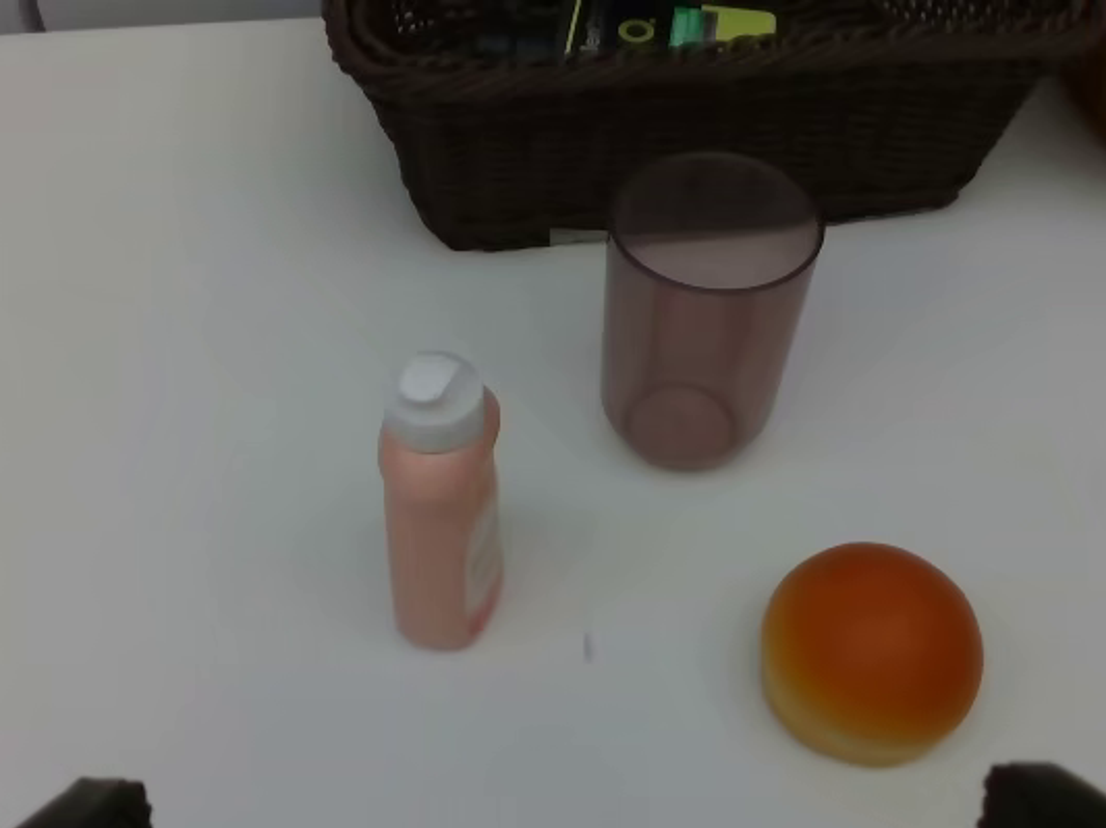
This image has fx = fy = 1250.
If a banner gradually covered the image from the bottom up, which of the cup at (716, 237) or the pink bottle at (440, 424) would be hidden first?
the pink bottle
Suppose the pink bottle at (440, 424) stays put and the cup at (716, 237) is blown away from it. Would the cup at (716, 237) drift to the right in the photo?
yes
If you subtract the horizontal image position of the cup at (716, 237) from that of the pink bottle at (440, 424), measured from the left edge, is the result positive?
no
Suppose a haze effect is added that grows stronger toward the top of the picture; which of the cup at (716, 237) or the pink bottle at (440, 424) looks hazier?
the cup
